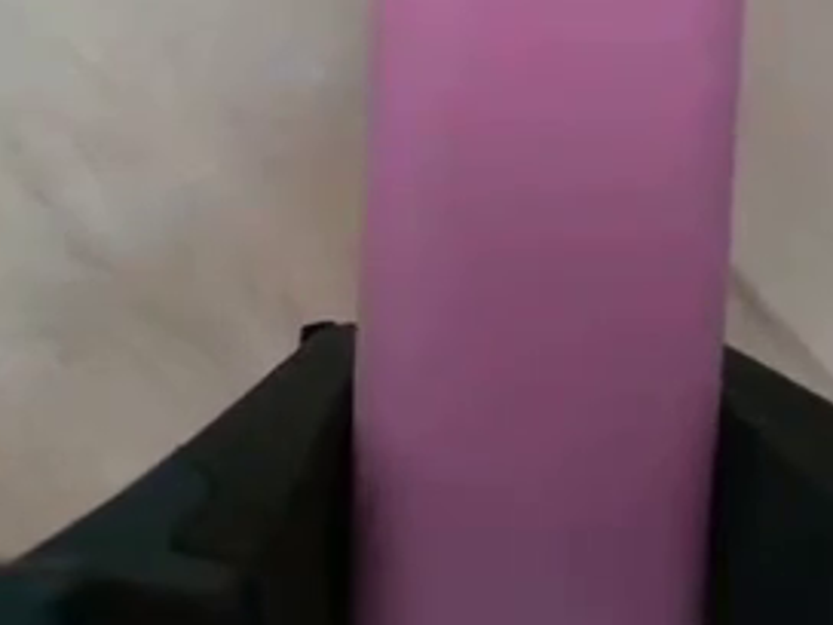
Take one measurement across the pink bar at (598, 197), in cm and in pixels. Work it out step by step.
Actual size ~ 2.9 cm
Edges: (368, 187), (729, 204)
Apparent size = sqrt((729 - 368)**2 + (204 - 187)**2) = 361 px
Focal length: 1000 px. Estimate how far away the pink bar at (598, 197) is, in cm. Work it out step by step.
Depth = focal length * actual size / apparent size = 1000 * 2.9 / 361 = 8.0 cm
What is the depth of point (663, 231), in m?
0.077
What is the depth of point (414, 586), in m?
0.078
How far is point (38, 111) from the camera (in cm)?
14.4
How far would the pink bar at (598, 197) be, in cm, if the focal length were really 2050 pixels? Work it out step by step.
Depth = focal length * actual size / apparent size = 2050 * 2.9 / 361 = 16.5 cm
